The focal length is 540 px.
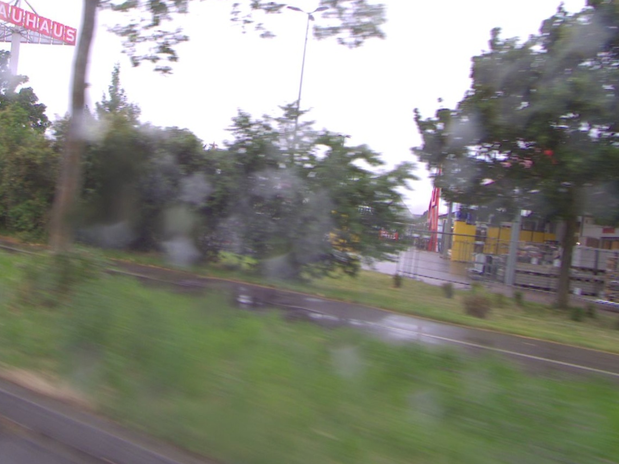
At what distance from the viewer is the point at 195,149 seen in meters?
14.7

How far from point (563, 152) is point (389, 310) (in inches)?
263

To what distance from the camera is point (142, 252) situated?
14717 millimetres

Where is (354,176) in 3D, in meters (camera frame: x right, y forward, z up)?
(1.12, 14.24, 1.40)

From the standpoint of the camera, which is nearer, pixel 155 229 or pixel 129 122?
pixel 155 229

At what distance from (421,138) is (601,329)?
22.3 feet

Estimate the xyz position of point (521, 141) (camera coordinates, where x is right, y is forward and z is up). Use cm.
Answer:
(628, 1696, 261)

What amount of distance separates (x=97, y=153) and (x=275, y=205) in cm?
556

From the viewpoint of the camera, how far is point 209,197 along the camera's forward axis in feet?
46.5

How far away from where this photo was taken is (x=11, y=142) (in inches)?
606

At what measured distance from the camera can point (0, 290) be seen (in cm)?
624

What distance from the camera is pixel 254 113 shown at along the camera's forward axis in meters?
12.3

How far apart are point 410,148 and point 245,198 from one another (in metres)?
5.59

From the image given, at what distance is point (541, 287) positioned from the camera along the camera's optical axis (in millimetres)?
27333

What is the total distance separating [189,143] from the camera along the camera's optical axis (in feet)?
46.6

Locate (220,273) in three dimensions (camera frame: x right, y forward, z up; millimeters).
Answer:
(-2118, 12564, -932)

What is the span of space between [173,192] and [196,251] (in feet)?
5.46

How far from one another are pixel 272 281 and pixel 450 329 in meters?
4.18

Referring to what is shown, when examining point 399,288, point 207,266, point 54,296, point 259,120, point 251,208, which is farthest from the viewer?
point 399,288

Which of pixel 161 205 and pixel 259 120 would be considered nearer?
pixel 259 120

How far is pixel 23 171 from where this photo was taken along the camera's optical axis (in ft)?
48.8

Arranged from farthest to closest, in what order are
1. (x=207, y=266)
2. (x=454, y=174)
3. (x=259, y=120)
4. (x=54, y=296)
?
(x=454, y=174) > (x=207, y=266) > (x=259, y=120) > (x=54, y=296)

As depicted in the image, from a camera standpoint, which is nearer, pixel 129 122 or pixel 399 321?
pixel 399 321
